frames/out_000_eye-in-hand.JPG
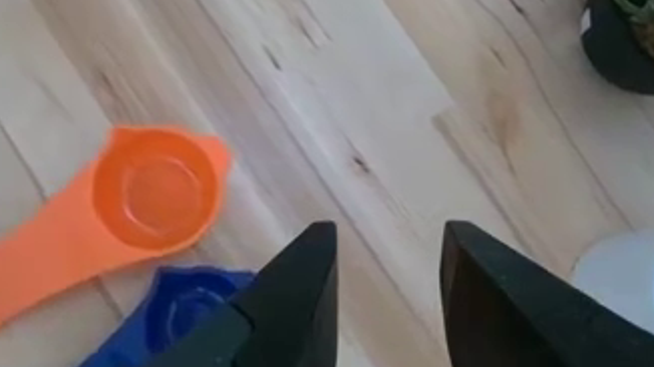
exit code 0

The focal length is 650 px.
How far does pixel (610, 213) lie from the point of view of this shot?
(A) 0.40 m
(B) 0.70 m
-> (A)
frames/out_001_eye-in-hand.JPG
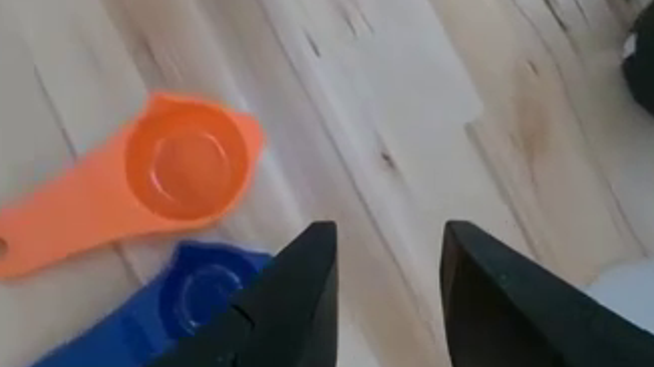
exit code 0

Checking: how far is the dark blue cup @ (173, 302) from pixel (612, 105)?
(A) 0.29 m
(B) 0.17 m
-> (A)
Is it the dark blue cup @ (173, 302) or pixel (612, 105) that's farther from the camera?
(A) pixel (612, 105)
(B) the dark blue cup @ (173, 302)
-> (A)
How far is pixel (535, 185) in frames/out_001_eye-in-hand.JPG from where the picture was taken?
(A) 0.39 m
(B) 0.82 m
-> (A)
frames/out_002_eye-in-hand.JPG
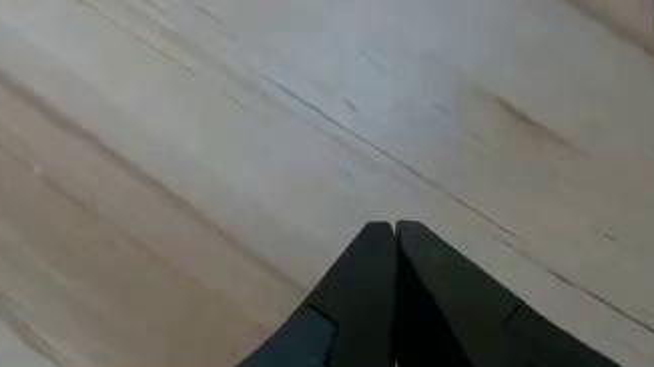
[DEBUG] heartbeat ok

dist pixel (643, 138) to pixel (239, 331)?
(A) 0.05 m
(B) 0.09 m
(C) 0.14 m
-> (B)
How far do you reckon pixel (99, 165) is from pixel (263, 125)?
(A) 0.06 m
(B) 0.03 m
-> (B)
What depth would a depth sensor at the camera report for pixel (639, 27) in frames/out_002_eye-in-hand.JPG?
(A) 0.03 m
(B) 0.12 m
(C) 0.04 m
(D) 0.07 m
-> (B)
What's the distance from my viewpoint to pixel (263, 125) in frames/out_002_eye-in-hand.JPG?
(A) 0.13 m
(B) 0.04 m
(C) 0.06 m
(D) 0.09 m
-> (A)
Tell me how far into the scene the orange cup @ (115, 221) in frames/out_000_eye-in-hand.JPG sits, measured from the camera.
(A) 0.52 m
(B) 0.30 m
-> (B)
